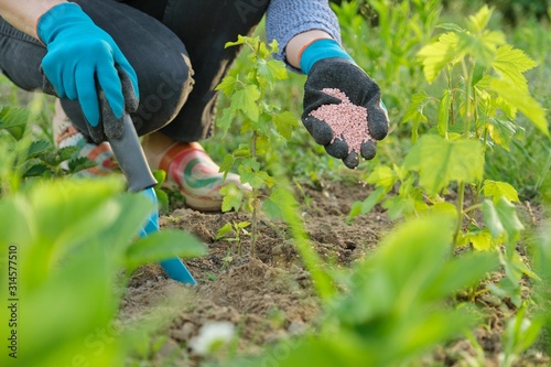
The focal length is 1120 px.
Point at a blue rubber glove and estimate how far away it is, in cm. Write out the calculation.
Pixel: (355, 89)
Edges: (316, 40), (365, 158)
Apparent size = √((365 − 316)² + (158 − 40)²) = 128 px
Physical size ≈ 17.9 cm
Depth = focal length × physical size / apparent size = 1120 × 17.9 / 128 = 156.6 cm
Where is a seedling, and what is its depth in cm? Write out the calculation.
Pixel: (466, 141)
Edges: (484, 7), (490, 289)
Apparent size = √((490 − 484)² + (289 − 7)²) = 282 px
Physical size ≈ 32.4 cm
Depth = focal length × physical size / apparent size = 1120 × 32.4 / 282 = 128.7 cm
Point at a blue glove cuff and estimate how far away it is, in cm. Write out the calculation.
Pixel: (321, 53)
Edges: (300, 62), (342, 47)
Apparent size = √((342 − 300)² + (62 − 47)²) = 45 px
Physical size ≈ 6.5 cm
Depth = focal length × physical size / apparent size = 1120 × 6.5 / 45 = 161.8 cm
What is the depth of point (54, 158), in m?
1.590
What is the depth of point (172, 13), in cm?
185.6
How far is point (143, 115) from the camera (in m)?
1.763
